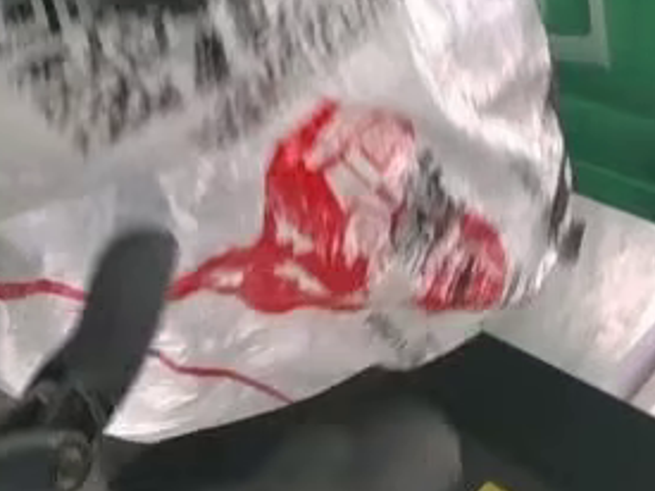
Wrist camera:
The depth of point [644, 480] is 372 mm.
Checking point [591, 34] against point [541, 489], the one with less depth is point [541, 489].
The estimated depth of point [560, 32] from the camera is 561 mm.
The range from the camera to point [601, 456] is 381 mm.
